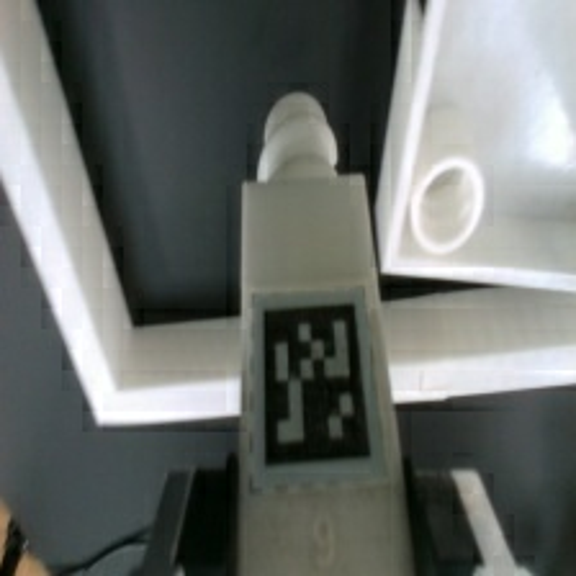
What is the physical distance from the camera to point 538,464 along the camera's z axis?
321mm

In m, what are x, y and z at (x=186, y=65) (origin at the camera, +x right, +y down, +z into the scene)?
(-0.052, -0.060, 0.200)

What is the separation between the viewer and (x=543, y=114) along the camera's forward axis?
0.20 meters

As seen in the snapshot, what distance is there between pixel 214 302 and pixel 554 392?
23.8 cm

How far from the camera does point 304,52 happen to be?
0.640 feet

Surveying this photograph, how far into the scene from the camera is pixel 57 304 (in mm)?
218

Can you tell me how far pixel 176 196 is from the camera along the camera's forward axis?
23.0 cm

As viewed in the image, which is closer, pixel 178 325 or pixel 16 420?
pixel 178 325

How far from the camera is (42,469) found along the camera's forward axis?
0.34m

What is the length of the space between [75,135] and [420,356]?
0.20m

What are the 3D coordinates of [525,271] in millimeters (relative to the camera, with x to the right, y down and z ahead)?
(118, -3, 206)

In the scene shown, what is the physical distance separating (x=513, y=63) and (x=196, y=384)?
193mm

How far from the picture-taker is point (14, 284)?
0.26 meters

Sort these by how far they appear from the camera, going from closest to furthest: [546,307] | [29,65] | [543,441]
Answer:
[29,65] → [546,307] → [543,441]

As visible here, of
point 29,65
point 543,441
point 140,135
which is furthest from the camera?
point 543,441

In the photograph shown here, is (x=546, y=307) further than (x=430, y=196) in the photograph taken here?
Yes

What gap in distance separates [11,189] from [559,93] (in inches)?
10.35

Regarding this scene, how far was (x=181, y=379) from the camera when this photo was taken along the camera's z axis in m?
0.25

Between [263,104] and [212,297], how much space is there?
8.6 cm

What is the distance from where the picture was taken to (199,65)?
20.0 centimetres

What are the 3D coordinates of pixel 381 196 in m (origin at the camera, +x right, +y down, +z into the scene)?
(0.047, -0.026, 0.213)

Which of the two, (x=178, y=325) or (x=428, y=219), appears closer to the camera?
(x=428, y=219)

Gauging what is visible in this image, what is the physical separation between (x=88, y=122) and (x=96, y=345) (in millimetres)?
70
